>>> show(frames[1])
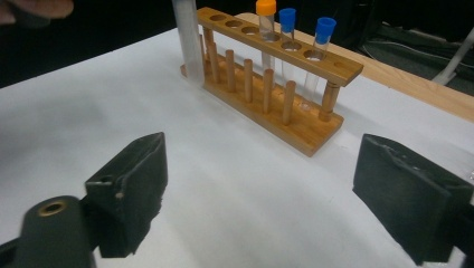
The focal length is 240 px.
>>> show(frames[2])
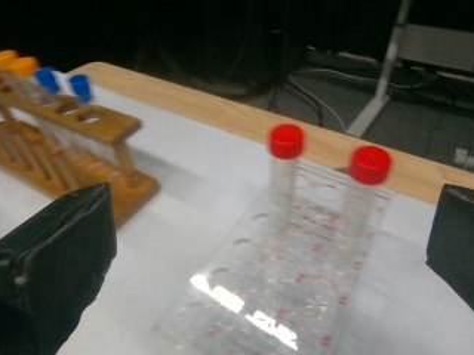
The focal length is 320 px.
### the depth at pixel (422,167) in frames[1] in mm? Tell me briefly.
Roughly 68 mm.

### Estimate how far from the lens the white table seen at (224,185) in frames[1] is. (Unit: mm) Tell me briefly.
Depth: 246 mm.

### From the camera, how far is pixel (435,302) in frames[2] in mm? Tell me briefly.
Looks like 235 mm.

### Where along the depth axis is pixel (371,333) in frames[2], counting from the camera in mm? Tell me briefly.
Around 221 mm.

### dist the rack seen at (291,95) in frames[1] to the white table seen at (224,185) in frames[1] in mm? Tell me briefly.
The distance is about 114 mm.

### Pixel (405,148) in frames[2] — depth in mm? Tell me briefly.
Somewhere near 1334 mm.

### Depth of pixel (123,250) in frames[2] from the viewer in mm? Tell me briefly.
279 mm or so.

